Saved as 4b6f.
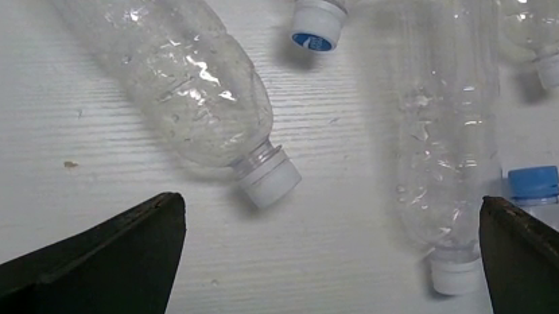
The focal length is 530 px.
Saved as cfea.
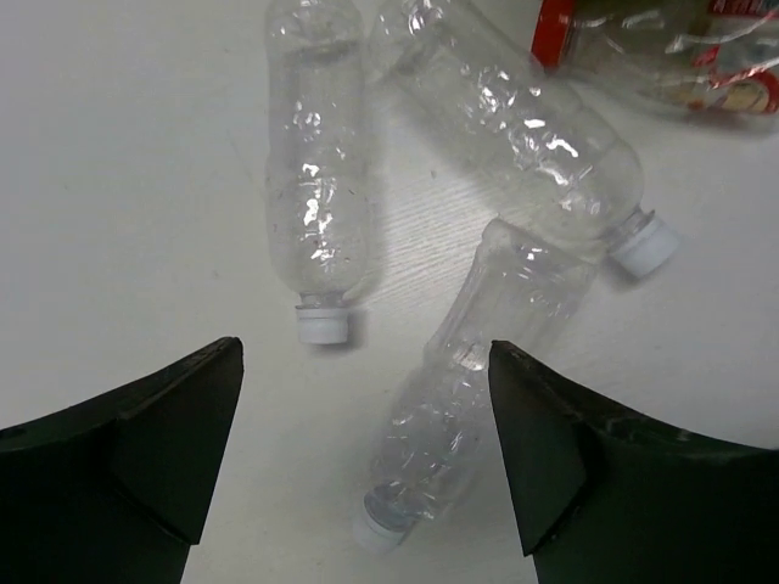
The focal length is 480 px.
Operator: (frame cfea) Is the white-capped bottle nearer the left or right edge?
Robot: right
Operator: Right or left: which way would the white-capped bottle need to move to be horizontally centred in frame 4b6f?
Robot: left
